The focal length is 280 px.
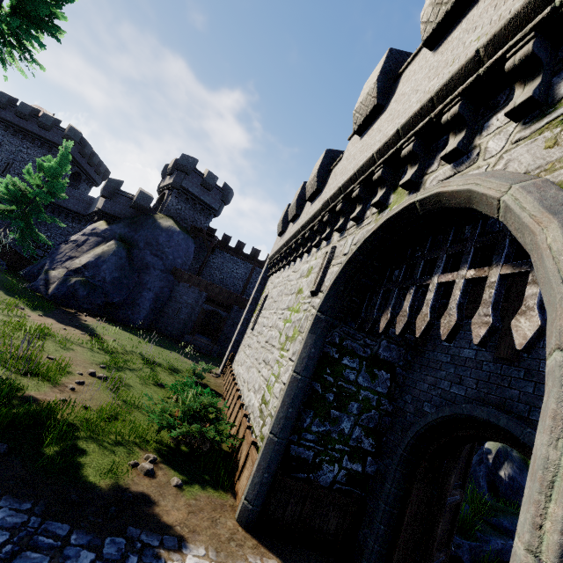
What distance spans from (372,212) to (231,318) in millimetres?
21209

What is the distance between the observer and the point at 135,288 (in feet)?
75.8

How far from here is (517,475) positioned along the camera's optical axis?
13250 mm

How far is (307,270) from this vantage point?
1010 cm

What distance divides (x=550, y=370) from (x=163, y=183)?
36.1m

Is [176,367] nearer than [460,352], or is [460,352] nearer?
[460,352]

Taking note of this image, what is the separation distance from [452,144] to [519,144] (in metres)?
1.10

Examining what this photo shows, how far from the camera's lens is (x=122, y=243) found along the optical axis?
77.4 ft

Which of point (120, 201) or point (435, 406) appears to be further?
point (120, 201)

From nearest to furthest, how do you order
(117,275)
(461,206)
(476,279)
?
(461,206), (476,279), (117,275)

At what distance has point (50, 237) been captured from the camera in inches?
1372

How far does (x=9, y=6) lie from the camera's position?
14.5m

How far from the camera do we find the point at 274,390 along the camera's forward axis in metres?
7.67

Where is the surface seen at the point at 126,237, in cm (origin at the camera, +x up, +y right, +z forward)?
(391, -1367, 2478)

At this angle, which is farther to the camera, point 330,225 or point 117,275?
point 117,275

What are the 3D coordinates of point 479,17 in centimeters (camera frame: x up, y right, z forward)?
(419, 314, 446)

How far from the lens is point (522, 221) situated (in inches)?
98.3

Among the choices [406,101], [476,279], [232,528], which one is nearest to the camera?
[476,279]

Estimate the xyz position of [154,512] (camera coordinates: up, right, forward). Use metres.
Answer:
(-4.16, -2.29, 5.07)

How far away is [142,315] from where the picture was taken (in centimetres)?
2278

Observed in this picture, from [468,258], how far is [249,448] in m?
6.34

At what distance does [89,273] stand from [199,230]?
1189 cm

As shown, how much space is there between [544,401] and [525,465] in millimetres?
17742
